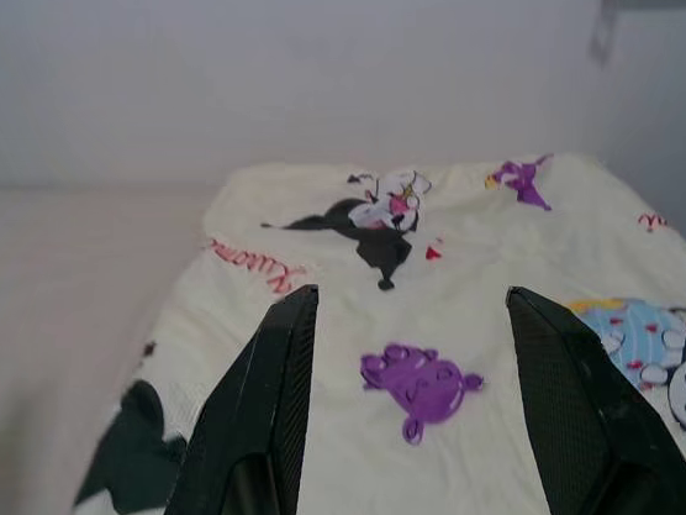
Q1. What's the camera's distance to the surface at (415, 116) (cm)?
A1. 82.2 cm

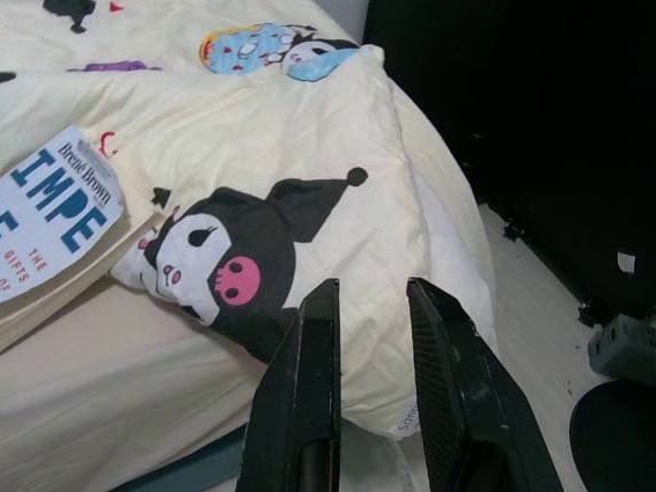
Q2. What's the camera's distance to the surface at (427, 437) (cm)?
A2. 8.9 cm

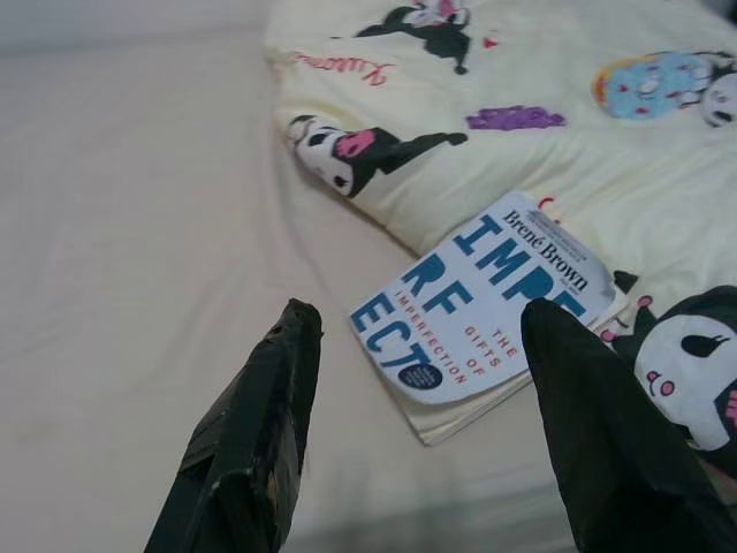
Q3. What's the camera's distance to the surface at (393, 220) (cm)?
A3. 48.1 cm

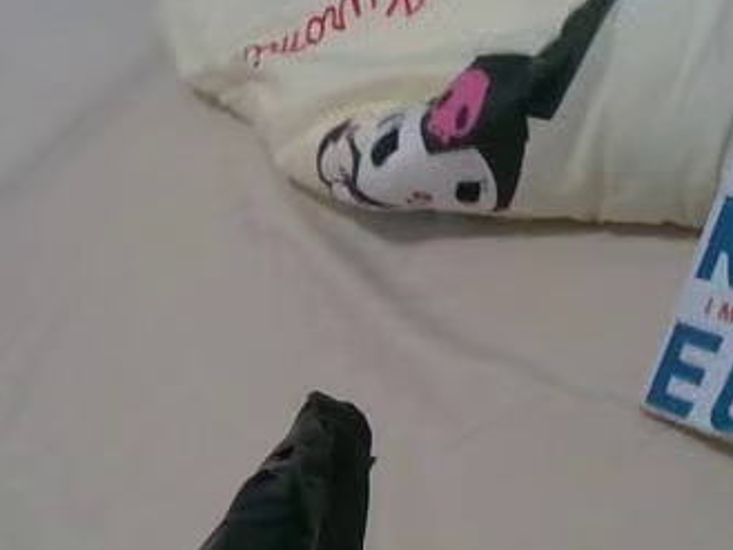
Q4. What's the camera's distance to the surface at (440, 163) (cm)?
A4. 47.5 cm

